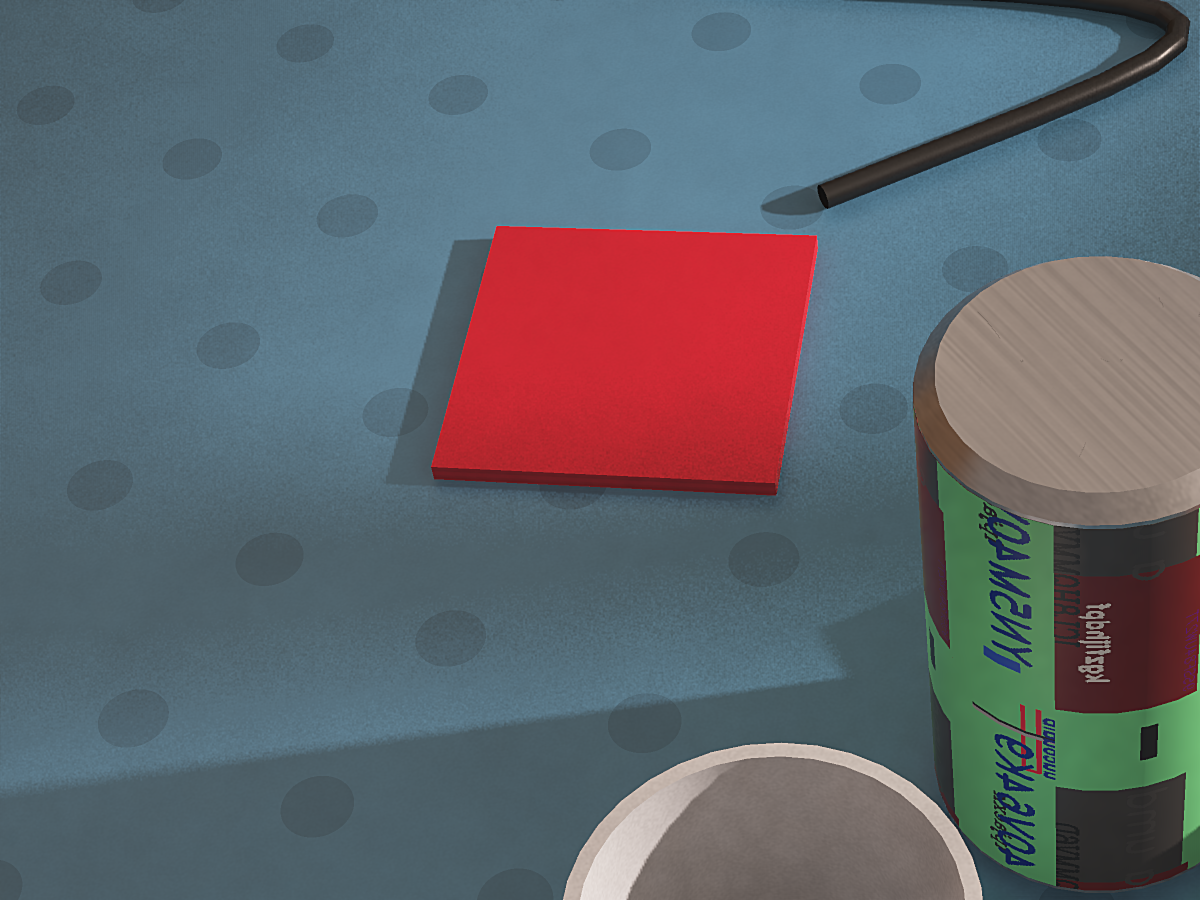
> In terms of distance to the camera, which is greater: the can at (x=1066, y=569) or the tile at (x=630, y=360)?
the tile
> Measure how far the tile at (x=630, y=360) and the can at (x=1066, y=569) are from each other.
around 20.7 centimetres
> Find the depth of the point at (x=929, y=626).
around 56.5 centimetres
